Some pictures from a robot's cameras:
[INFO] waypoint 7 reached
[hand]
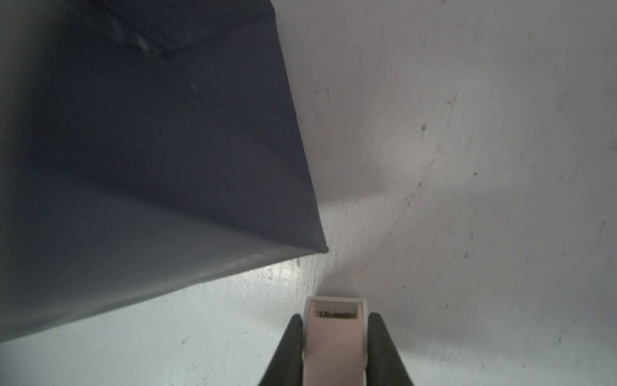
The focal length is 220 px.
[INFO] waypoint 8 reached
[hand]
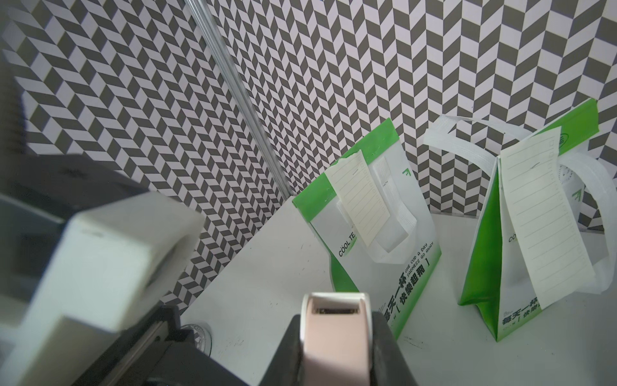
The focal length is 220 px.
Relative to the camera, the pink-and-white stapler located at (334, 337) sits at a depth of eight centimetres.
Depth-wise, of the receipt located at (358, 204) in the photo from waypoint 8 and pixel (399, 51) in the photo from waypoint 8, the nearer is the receipt located at (358, 204) in the photo from waypoint 8.
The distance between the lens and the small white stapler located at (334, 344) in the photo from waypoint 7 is eight centimetres.
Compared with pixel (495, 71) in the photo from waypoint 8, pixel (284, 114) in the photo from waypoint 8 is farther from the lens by twenty-eight centimetres.
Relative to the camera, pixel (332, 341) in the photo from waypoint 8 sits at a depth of seven centimetres.
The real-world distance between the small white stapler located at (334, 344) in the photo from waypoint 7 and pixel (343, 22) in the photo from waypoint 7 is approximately twelve centimetres.
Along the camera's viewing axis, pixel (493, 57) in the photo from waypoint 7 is eight centimetres out.
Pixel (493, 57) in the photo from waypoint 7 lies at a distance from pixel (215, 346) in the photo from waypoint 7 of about eighteen centimetres.
